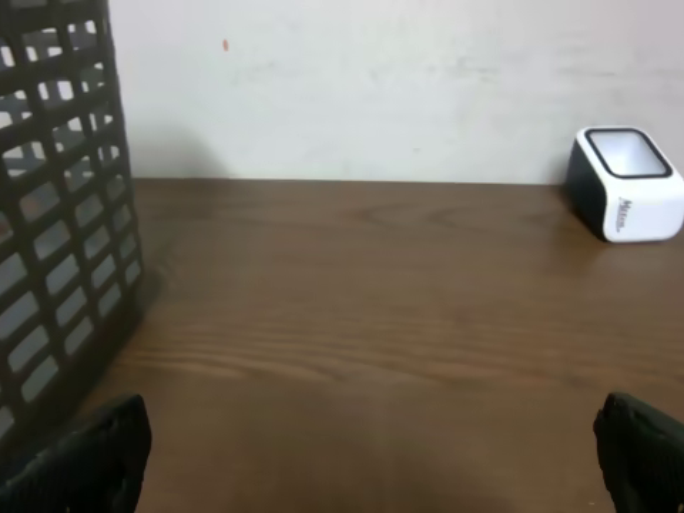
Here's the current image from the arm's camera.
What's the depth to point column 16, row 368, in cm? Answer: 24.2 cm
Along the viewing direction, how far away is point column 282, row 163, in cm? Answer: 61.2 cm
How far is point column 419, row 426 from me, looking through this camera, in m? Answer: 0.286 m
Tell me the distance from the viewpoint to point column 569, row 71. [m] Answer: 0.517 m
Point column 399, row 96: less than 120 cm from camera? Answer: yes
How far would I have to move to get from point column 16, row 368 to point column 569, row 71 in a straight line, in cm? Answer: 57.5 cm
